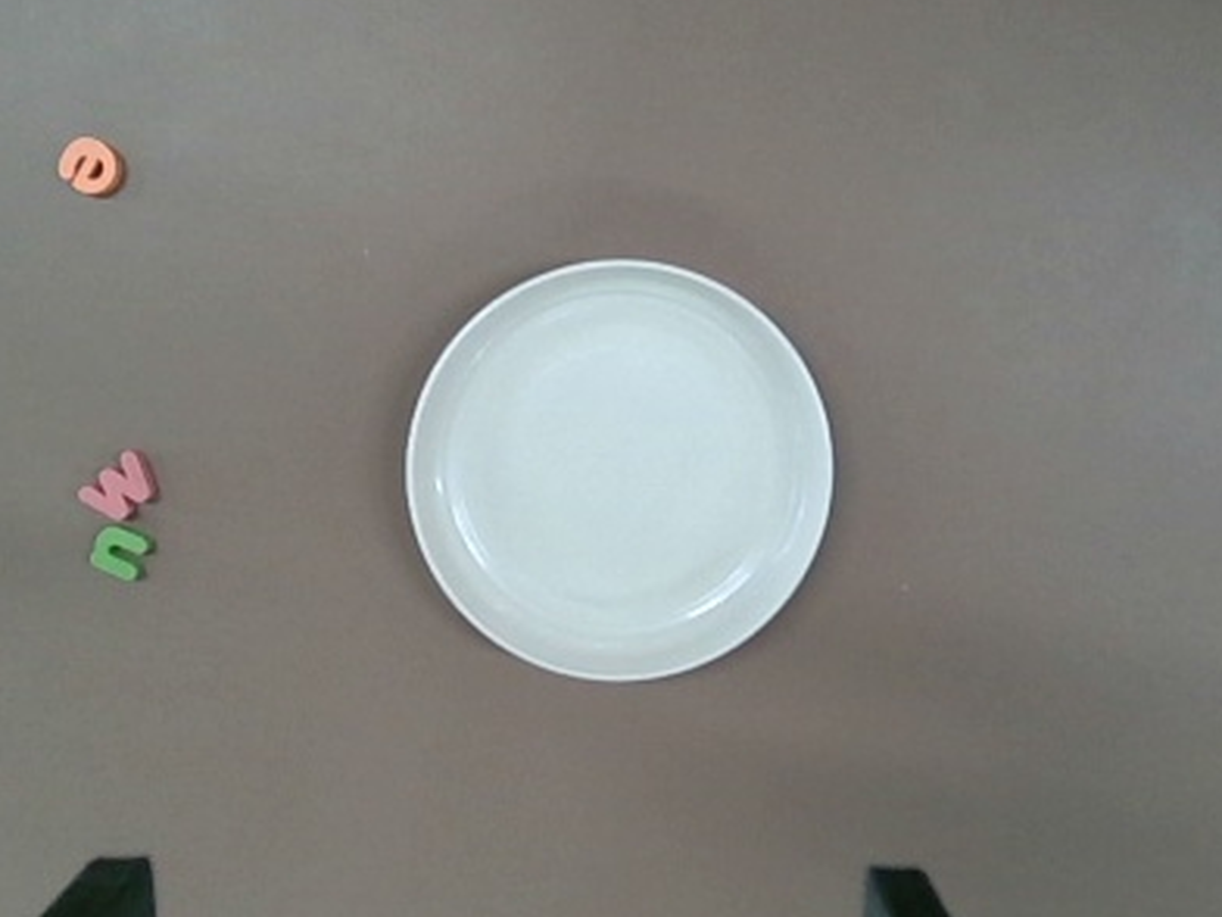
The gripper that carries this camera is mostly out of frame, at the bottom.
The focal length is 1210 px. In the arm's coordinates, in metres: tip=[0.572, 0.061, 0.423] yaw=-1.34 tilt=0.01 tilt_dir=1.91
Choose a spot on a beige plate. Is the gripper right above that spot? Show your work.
Beige plate: pixel (621, 469)
Spot straight below the gripper: (577, 475)
Offset right in the image ≈ 0.021 m
Offset up in the image ≈ 0.003 m
Image right, in the arm's axes = (cos(yaw), sin(yaw)) = (cos(-1.34), sin(-1.34)) = (0.229, -0.973)
Image up, in the arm's axes = (-sin(yaw), cos(yaw)) = (0.973, 0.229)
Move = offset right × image right + offset up × image up = 0.021 × (0.229, -0.973) + 0.003 × (0.973, 0.229) = (0.008, -0.020) m
Target = tip + move = (0.572, 0.061) + (0.008, -0.020) = (0.580, 0.041) m
Distance to move = √(0.008² + (-0.020)²) = 0.022 m
Lined up (within 0.02 m)? 0.022 ≥ 0.02, so no
